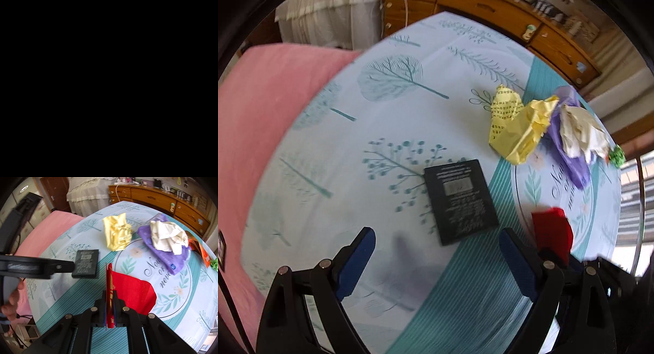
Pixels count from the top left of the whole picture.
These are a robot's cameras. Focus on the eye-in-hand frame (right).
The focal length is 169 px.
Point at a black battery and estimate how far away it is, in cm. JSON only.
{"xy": [460, 201], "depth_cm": 15.3}
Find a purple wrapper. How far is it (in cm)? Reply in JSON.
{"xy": [569, 163], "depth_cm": 17.2}
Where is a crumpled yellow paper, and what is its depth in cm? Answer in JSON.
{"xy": [518, 128], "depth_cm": 13.2}
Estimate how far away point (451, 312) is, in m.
0.137
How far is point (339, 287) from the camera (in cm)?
6.1
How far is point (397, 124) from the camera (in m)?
0.165
